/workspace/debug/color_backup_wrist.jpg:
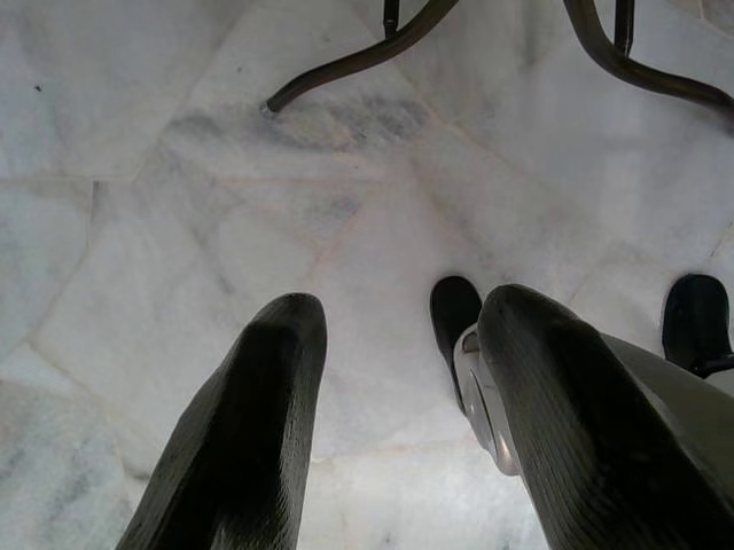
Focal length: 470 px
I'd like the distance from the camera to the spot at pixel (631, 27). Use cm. 50.8 cm.
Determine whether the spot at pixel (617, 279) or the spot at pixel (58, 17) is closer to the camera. The spot at pixel (617, 279).
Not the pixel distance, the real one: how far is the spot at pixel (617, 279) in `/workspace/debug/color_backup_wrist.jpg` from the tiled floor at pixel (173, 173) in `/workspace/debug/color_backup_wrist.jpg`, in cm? 67.5 cm.
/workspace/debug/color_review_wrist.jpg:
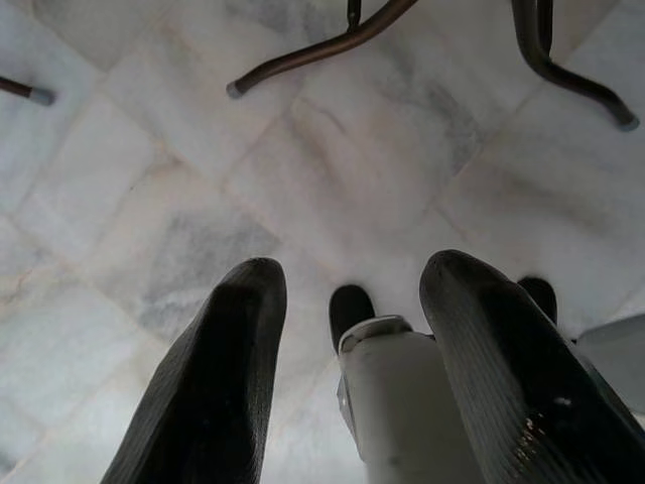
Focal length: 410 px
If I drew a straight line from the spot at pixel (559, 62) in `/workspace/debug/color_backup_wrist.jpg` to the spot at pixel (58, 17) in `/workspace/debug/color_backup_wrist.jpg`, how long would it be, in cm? 81.7 cm.
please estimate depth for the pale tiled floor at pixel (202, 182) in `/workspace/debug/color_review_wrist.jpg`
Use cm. 68.4 cm.
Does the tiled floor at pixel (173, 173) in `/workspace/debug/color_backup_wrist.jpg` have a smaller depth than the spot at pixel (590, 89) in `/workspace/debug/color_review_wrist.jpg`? No.
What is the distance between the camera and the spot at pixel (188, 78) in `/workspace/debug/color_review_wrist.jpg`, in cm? 69.8 cm.
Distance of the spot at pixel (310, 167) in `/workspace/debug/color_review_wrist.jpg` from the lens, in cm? 67.7 cm.
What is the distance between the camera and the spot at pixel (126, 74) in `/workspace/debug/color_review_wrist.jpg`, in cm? 70.6 cm.
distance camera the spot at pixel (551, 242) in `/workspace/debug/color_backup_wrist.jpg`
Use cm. 65.3 cm.
